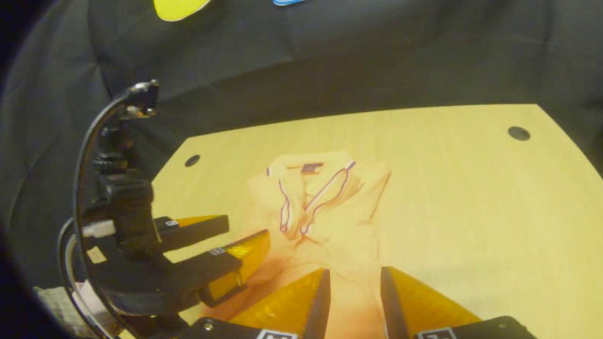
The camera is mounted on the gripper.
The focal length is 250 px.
**Question:** The spot at (539, 241) is how far from the camera?
[A] 6.0cm
[B] 20.1cm
[C] 3.2cm
[D] 10.9cm
**Answer:** [B] 20.1cm

**Question:** How far away from the viewer does the spot at (472, 308) sit?
[A] 4.1cm
[B] 8.7cm
[C] 18.7cm
[D] 1.9cm
**Answer:** [C] 18.7cm

**Question:** The spot at (266, 309) is how far from the camera?
[A] 5.6cm
[B] 10.3cm
**Answer:** [B] 10.3cm

**Question:** In this picture, how far from the camera is the spot at (219, 100)?
[A] 313.1cm
[B] 33.2cm
[C] 70.2cm
[D] 148.3cm
**Answer:** [C] 70.2cm

